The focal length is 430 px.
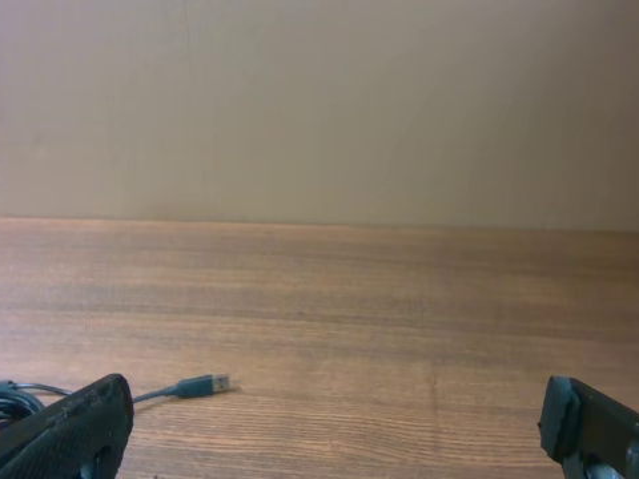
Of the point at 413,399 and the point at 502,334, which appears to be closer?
the point at 413,399

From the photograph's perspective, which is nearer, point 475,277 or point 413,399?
point 413,399

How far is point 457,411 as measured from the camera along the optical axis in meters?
0.319

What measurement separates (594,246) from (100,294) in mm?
610

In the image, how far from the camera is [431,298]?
45.7cm

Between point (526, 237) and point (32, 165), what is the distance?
714 millimetres

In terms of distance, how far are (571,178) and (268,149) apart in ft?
1.384

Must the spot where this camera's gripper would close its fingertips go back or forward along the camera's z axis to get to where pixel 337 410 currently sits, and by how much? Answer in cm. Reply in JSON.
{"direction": "forward", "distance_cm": 23.1}

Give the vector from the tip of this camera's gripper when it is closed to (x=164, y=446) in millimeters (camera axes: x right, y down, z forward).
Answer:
(-112, 108, 208)

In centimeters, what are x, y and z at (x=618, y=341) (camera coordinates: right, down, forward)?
(27.8, 9.5, 38.3)

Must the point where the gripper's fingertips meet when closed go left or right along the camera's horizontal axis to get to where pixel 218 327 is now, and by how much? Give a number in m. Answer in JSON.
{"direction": "left", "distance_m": 0.101}

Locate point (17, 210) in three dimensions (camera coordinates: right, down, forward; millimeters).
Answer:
(-459, -44, 682)

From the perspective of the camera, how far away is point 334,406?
1.081 ft

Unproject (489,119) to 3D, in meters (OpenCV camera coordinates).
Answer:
(0.223, -0.158, 0.552)

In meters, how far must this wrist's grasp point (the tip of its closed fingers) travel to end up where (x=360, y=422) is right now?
0.242

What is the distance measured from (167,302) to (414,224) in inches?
13.92

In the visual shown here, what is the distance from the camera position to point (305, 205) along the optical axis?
632 mm

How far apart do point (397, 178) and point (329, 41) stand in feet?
0.653

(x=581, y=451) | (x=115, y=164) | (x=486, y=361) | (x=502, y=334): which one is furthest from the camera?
(x=115, y=164)

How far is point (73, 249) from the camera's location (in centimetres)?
57.7

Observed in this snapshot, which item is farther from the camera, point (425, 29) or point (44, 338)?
point (425, 29)

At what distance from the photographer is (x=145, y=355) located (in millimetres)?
387

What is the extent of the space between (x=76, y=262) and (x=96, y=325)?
15.3 cm

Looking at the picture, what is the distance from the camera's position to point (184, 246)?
579 millimetres

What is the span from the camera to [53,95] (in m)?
0.597

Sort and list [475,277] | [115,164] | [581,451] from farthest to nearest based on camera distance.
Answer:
[115,164] → [475,277] → [581,451]

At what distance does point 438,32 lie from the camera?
0.514 metres
